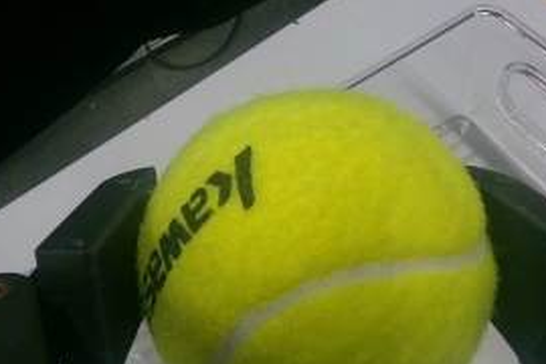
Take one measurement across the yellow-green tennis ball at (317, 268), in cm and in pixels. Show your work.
Physical size ≈ 5.9 cm
Opposite edges: (146, 303), (485, 235)
Size in pixels = √((485 − 146)² + (303 − 235)²) = 346 px
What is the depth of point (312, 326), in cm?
6.2
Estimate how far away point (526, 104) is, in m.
0.25
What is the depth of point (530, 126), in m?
0.24
